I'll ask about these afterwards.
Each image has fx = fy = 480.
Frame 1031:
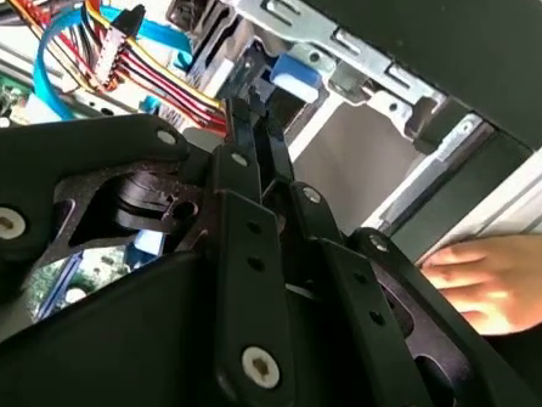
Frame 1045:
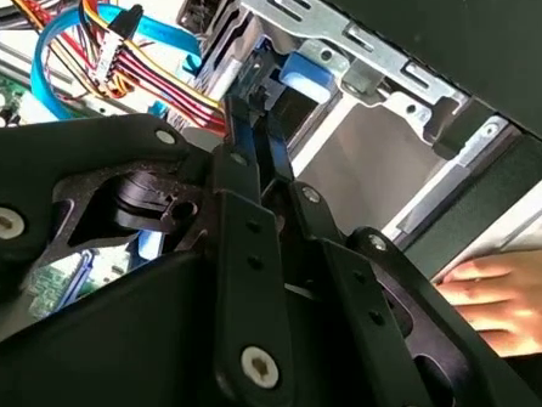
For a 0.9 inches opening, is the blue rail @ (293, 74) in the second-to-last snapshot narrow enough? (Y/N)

Y.

